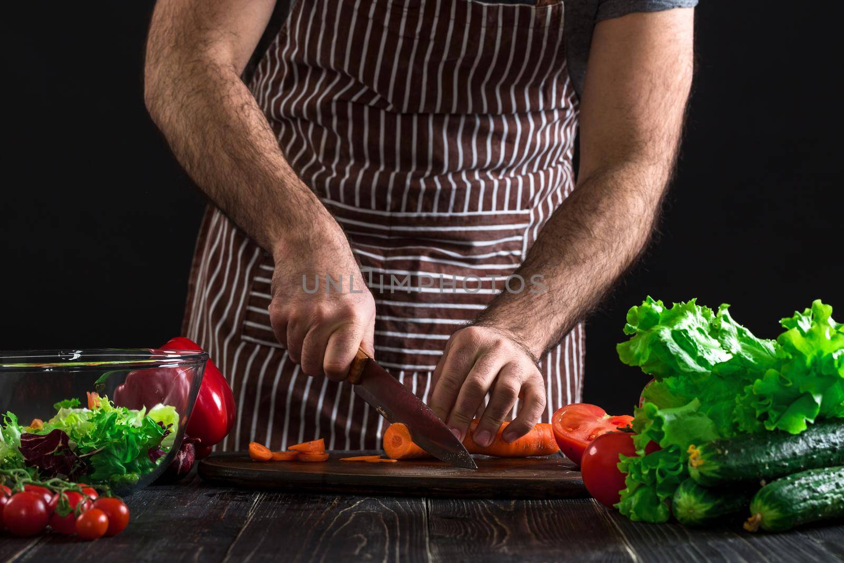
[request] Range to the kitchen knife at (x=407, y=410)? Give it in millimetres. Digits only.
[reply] 1336
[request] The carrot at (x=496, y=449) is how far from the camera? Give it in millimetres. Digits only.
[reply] 1382
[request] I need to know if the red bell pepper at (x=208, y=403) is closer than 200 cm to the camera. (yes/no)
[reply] Yes.
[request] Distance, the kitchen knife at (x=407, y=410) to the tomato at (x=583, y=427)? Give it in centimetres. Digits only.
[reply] 16.8
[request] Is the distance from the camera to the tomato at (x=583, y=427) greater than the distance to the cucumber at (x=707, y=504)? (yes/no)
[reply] Yes.
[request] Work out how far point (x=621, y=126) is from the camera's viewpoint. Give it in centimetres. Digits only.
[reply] 161.5
